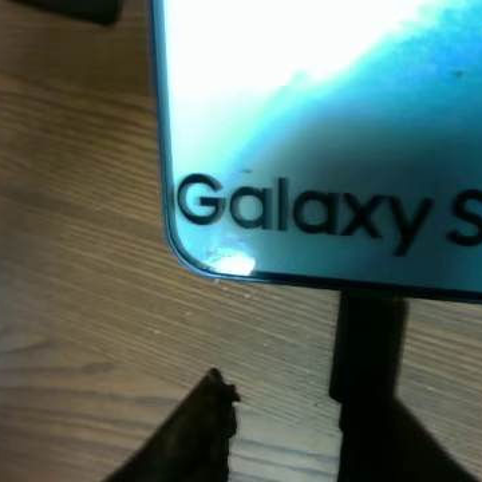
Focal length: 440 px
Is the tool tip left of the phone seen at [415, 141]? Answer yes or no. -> yes
